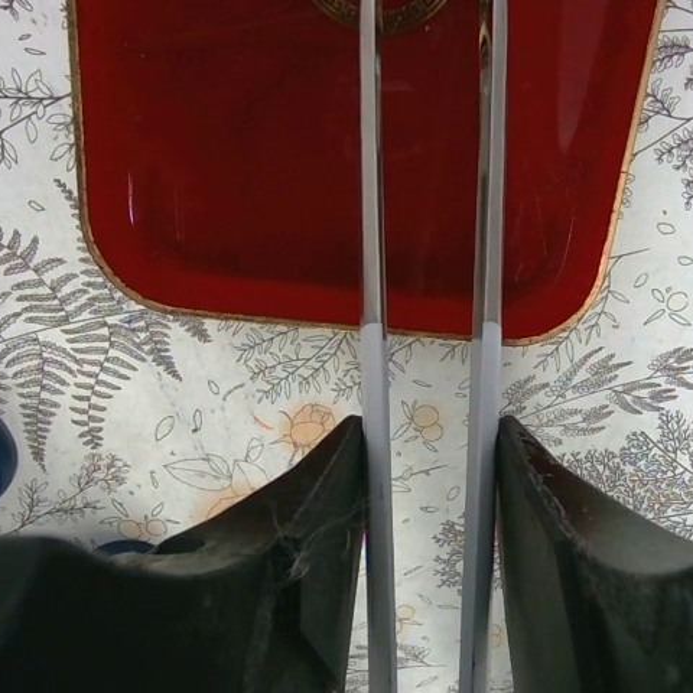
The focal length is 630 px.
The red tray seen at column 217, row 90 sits 13.2cm from the gripper's fingertips.
